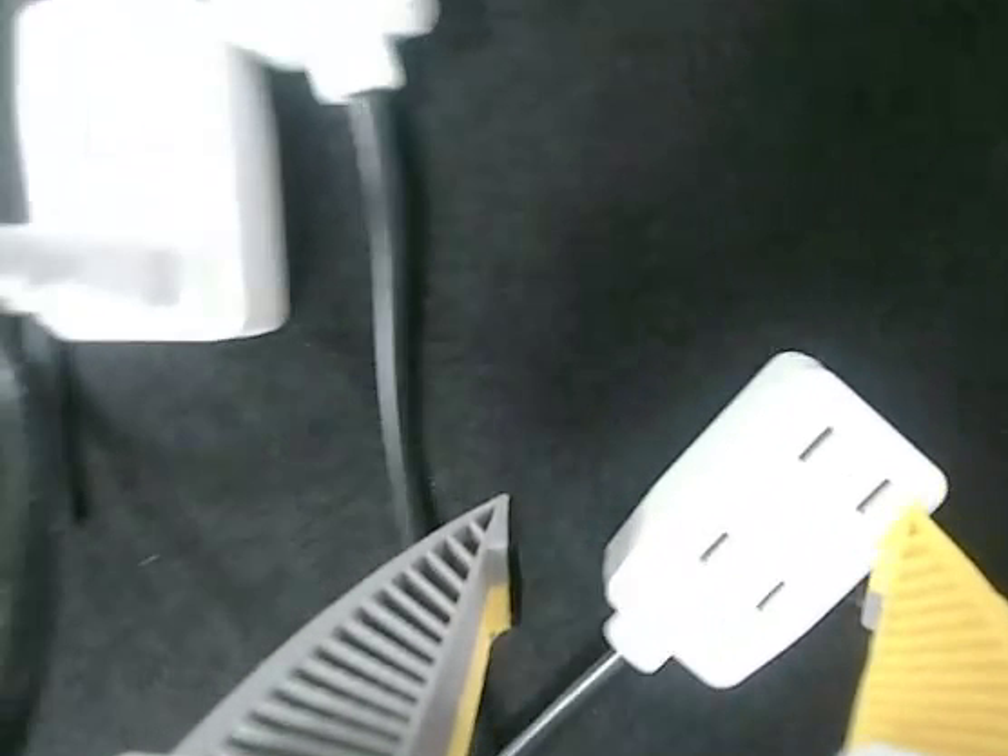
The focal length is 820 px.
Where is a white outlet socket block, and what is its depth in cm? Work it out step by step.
Position in the image: (764, 523)
Endpoints: (627, 660), (876, 411)
Span in pixels = sqrt((876 - 627)**2 + (660 - 411)**2) = 352 px
Actual span ~ 5.7 cm
Depth = focal length * actual span / span in pixels = 820 * 5.7 / 352 = 13.3 cm
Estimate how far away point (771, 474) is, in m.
0.124
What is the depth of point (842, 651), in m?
0.148
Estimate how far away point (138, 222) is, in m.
0.117
